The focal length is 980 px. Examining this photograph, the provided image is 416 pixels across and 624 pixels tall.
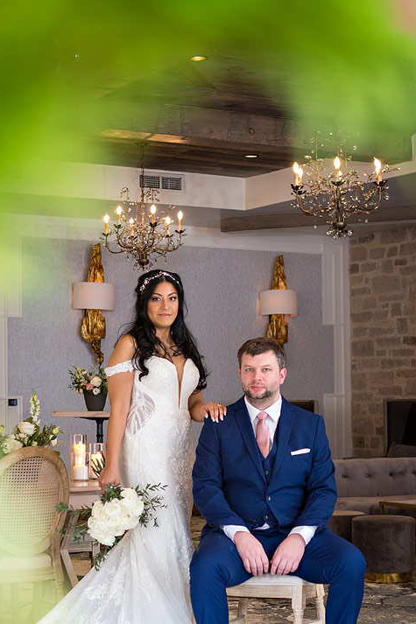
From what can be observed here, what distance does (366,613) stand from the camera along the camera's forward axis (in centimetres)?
496

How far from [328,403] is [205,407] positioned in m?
7.52

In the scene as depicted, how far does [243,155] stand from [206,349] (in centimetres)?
258

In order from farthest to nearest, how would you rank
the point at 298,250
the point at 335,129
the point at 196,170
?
the point at 298,250 > the point at 196,170 > the point at 335,129

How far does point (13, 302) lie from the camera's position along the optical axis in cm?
30

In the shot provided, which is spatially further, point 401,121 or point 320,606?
point 320,606

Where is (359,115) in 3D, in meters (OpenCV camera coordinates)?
(0.06, -0.07, 0.36)

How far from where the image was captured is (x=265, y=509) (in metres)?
3.45

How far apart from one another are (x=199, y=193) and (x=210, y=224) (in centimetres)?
95

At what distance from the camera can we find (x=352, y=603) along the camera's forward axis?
3295mm

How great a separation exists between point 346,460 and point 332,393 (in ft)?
10.9

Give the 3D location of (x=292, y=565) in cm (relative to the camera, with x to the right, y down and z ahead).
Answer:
(29, 87, 331)

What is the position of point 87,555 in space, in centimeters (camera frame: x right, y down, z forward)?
(-80, 161, 640)

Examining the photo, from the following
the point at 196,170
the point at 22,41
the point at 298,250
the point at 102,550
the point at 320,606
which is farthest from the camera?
the point at 298,250

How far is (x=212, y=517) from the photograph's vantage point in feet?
11.1

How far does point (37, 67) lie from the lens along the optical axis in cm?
31

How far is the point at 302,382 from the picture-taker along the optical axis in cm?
1053

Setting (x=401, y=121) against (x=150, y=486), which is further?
(x=150, y=486)

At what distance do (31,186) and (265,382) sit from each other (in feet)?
10.2

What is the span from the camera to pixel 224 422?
3.43 m

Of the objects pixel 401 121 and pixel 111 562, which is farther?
pixel 111 562

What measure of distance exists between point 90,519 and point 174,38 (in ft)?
9.02

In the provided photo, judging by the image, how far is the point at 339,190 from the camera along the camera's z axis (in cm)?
477
